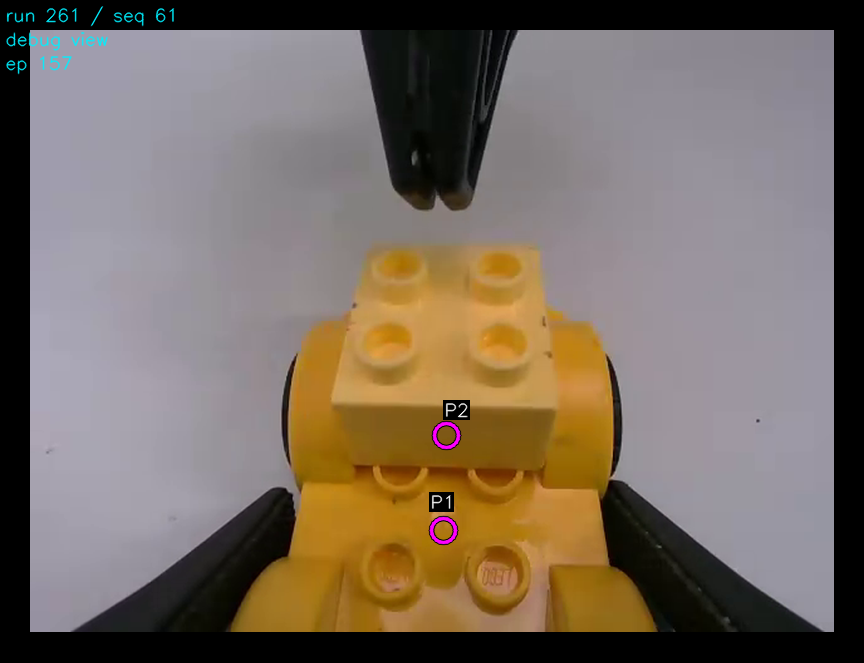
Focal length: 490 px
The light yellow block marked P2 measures 0.032 m across.
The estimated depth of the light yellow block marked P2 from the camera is 0.074 m.
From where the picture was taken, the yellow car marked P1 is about 0.077 m away.
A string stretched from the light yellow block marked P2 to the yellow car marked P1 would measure 0.016 m.
